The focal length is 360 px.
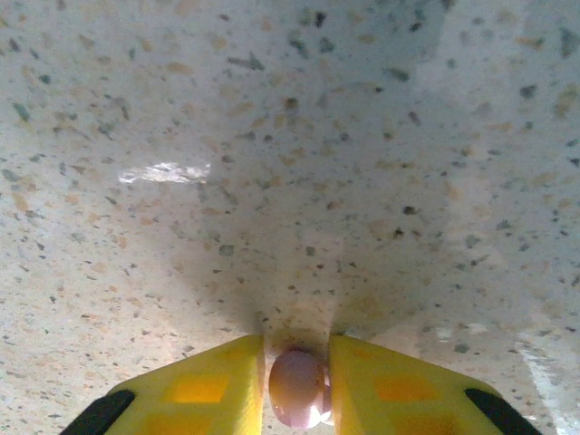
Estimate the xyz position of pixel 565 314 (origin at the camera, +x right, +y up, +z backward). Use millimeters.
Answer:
(59, -20, -75)

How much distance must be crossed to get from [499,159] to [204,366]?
6.7 centimetres

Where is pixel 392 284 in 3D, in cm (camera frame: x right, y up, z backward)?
(2.2, -1.3, -7.5)

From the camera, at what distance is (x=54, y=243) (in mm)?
79

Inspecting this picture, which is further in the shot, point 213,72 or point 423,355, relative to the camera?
point 423,355

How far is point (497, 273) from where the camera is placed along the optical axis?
70 mm

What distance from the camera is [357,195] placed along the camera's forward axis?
6.4 cm

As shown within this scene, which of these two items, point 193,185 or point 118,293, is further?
point 118,293

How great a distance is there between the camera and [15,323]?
3.94 inches

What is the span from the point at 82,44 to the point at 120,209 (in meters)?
0.031

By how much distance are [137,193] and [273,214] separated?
27 mm

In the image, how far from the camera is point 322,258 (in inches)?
2.89

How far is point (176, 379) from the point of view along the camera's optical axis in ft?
0.226

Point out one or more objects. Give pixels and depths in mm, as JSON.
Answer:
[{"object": "small purple-pink earbud", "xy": [298, 389], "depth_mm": 88}]

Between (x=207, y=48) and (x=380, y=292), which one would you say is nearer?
(x=207, y=48)

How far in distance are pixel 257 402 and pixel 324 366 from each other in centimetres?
2.4

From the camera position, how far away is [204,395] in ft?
0.228

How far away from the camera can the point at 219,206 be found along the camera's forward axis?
0.224 ft
